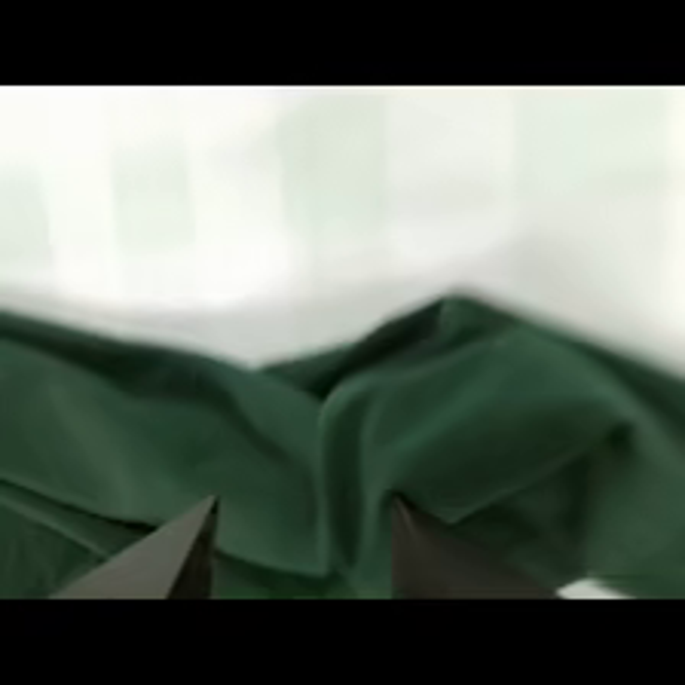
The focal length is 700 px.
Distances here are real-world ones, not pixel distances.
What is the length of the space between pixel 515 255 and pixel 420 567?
103 millimetres

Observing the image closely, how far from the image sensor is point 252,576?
0.935ft

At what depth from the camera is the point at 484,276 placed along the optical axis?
0.222m

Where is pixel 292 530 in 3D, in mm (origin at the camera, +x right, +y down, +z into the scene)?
(-2, 58, 270)

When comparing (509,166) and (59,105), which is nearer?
(509,166)

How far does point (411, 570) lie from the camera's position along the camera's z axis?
0.566 ft

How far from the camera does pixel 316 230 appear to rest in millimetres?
246

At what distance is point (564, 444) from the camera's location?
8.66 inches

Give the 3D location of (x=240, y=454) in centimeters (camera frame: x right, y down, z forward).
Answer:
(-2.2, 2.9, 27.4)

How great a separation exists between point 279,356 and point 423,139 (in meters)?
0.094

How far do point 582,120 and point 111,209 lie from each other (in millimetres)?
183

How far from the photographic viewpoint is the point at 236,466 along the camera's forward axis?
0.275 meters

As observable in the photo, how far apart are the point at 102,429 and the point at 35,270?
0.274ft

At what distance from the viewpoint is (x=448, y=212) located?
221 millimetres

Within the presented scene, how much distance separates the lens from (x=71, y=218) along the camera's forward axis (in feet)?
0.995

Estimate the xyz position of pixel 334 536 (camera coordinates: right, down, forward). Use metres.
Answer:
(0.014, 0.059, 0.262)

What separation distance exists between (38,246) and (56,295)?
0.023 metres

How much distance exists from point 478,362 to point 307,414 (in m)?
0.066

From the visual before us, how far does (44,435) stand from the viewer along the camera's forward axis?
12.38 inches

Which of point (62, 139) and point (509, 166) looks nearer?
point (509, 166)

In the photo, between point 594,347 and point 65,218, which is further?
point 65,218
